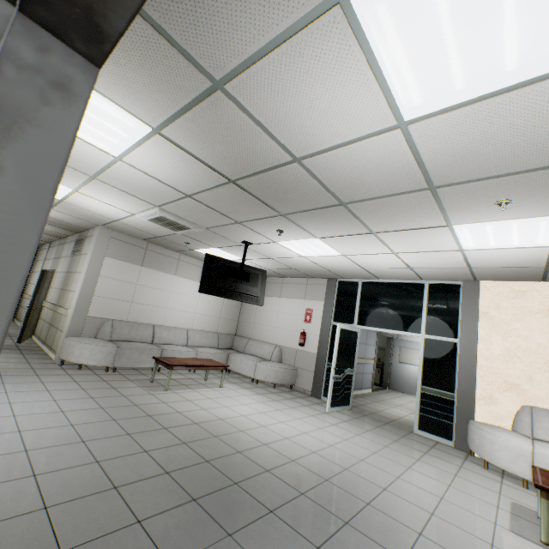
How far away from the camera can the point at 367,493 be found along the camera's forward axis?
3094 millimetres

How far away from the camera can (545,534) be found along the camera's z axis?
2.75m

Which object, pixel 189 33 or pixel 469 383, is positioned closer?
pixel 189 33

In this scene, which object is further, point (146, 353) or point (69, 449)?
point (146, 353)

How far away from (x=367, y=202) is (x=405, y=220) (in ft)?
2.24

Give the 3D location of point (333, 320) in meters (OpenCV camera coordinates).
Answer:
(1.64, 1.28, 7.66)

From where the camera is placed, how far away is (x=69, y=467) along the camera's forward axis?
260 cm

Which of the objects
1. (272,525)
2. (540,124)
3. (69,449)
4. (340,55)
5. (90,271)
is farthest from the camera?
(90,271)

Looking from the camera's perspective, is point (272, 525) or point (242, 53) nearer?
point (242, 53)

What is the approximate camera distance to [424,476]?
3.79 metres

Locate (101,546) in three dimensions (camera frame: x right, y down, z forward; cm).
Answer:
(-116, 183, 185)

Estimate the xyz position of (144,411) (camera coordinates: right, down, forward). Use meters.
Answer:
(-2.04, 2.14, 4.30)

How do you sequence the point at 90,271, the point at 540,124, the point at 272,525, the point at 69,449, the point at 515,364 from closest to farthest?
the point at 540,124
the point at 272,525
the point at 69,449
the point at 515,364
the point at 90,271

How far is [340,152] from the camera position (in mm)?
2520

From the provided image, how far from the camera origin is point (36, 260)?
39.0 feet

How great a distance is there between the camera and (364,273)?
22.0 feet

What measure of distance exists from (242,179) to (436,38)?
88.7 inches

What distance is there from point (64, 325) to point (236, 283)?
175 inches

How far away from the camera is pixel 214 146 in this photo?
277cm

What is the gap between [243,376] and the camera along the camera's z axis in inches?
333

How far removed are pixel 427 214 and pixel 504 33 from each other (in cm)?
212

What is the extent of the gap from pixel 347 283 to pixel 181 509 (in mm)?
6294

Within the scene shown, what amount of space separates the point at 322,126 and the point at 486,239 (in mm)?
3006
